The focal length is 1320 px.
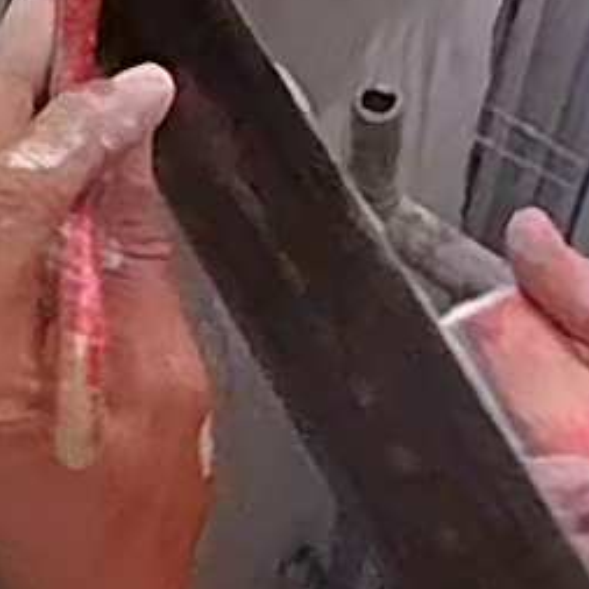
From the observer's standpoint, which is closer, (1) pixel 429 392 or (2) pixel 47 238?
(2) pixel 47 238

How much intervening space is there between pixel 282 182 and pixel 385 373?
0.06 meters

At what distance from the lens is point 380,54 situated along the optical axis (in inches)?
42.93

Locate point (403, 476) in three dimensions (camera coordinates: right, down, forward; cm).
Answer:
(2.9, 4.9, 35.9)

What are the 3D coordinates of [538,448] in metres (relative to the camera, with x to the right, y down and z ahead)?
(0.068, 0.043, 0.374)

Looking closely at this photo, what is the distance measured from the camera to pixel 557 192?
1.63 meters

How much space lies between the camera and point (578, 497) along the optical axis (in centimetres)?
36.0

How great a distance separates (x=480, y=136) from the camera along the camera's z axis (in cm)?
157.5

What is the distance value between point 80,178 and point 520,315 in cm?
14.8

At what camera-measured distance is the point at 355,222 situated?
33.2 centimetres

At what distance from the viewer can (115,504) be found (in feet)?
0.97

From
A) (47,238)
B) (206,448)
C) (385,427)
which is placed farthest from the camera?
(385,427)

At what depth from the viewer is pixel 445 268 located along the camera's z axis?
99.5 centimetres

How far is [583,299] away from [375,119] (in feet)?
1.83

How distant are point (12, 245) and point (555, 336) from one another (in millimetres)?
170

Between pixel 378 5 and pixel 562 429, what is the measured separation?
2.624 ft

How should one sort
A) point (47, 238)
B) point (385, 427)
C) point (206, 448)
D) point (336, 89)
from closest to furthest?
1. point (47, 238)
2. point (206, 448)
3. point (385, 427)
4. point (336, 89)

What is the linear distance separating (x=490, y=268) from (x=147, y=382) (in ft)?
2.40

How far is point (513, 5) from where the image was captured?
4.841 ft

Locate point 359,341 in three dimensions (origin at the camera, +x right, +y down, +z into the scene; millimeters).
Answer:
(17, 13, 356)

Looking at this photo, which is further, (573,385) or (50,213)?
(573,385)

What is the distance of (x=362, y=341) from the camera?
35.6cm

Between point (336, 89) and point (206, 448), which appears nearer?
point (206, 448)
